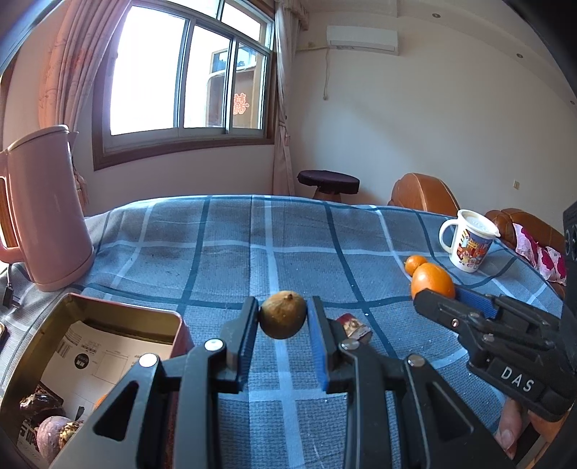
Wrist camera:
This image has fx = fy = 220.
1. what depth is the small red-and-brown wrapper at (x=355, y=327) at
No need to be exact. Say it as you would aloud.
Seventeen centimetres.
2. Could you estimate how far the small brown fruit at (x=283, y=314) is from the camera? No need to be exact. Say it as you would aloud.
Eleven centimetres.
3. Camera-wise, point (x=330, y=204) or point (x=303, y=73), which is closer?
Point (x=330, y=204).
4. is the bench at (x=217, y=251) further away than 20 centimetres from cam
Yes.
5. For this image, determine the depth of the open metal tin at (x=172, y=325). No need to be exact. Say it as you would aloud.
Fifteen centimetres.
